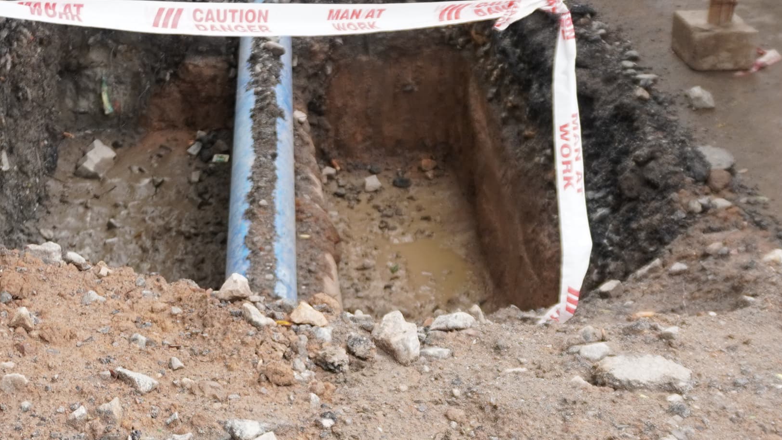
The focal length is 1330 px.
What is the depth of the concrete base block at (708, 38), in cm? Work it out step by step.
Edges: (671, 40), (755, 40)
Actual size: about 32.1 cm
Apparent size = 755 - 671 = 84 px
Distance = focal length * actual size / apparent size = 1330 * 32.1 / 84 = 508.2 cm
